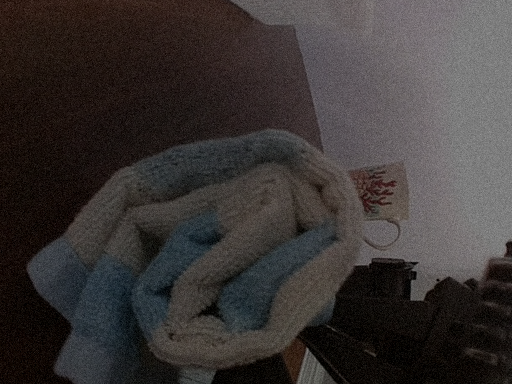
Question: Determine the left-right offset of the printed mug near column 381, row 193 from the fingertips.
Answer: 18.7 cm right

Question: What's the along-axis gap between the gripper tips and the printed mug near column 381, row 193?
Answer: 28.3 cm

